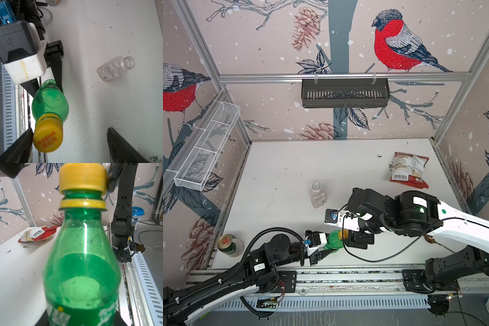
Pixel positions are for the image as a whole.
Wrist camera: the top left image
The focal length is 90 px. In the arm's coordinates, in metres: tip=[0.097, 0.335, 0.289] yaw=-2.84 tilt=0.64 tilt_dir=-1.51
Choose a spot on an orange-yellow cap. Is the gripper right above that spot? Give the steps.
Orange-yellow cap: pixel (48, 139)
Going straight down, the gripper lands at: (65, 119)
Offset right in the image ≈ -0.023 m
Offset up in the image ≈ -0.002 m
Image right, in the arm's axes = (cos(yaw), sin(yaw)) = (cos(-2.84), sin(-2.84)) = (-0.955, -0.297)
Image up, in the arm's axes = (-sin(yaw), cos(yaw)) = (0.297, -0.955)
Move = offset right * image right + offset up * image up = -0.023 * (-0.955, -0.297) + (-0.002) * (0.297, -0.955) = (0.021, 0.009) m
New position = tip + move = (0.097, 0.335) + (0.021, 0.009) = (0.118, 0.344) m
Distance to move = sqrt(0.021^2 + 0.009^2) = 0.023 m
Lined up (within 0.02 m)? 0.023 >= 0.02, so no
